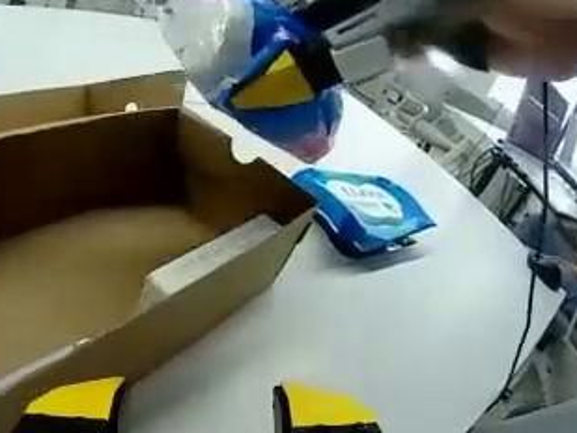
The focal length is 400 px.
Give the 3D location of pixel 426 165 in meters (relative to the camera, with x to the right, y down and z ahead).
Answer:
(0.312, -0.109, 0.838)

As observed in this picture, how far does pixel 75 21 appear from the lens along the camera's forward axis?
2.483 feet

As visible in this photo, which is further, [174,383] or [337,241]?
[337,241]

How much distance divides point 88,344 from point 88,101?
0.35 m

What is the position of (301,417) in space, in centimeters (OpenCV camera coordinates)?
(0.5, 4.8, 8.7)

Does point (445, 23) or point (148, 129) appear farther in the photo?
point (148, 129)

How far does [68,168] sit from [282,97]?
0.541 feet

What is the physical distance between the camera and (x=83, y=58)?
57.5 cm

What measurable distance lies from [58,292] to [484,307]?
48.0 cm

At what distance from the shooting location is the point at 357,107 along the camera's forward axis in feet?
3.26

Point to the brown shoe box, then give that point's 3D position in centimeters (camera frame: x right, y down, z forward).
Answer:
[55, 275], at (-15.9, 4.3, 23.6)

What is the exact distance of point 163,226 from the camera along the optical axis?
324 millimetres

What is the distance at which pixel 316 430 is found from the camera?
0.263ft

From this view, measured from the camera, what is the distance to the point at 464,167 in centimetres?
217.7

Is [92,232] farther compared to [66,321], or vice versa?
[92,232]

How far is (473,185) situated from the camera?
1.16 meters

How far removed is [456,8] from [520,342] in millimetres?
430

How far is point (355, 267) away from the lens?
1.342 ft
